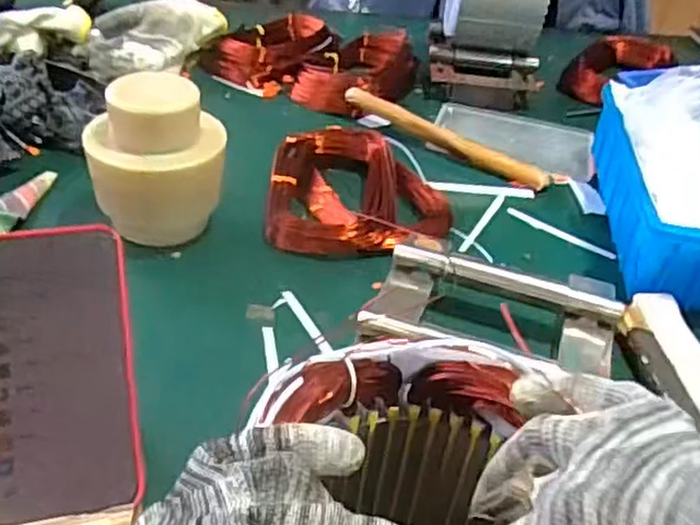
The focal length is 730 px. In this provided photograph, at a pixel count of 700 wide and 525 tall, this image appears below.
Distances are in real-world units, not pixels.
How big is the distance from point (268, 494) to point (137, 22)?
0.780m

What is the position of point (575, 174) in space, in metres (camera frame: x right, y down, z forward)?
(0.244, -0.095, 0.783)

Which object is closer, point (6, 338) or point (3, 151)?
point (6, 338)

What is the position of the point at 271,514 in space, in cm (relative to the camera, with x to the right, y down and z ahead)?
(-2.2, 7.0, 20.2)

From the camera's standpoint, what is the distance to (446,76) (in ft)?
2.998

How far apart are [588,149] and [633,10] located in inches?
18.48

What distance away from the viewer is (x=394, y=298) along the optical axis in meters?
0.560

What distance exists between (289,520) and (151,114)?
0.439 m

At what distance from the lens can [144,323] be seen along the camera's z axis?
20.43 inches

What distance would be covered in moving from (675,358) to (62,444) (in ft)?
1.401

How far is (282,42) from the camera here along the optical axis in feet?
3.183

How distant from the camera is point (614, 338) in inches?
21.73

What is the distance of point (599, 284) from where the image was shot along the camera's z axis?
1.942 ft

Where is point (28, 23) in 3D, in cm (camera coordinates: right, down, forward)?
(-36.6, -27.3, 82.8)

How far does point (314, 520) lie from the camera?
0.203m

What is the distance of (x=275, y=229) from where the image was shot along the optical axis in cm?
64.3

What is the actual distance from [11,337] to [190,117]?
0.248 m

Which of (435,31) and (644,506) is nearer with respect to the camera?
(644,506)

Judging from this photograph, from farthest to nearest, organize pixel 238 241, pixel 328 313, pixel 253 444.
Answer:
pixel 238 241
pixel 328 313
pixel 253 444

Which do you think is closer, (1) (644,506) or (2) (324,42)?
(1) (644,506)

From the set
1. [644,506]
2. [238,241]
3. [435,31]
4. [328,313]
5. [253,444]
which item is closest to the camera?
[644,506]

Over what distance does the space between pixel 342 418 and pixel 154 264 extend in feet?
1.088

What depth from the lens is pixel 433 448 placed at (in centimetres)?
32.5
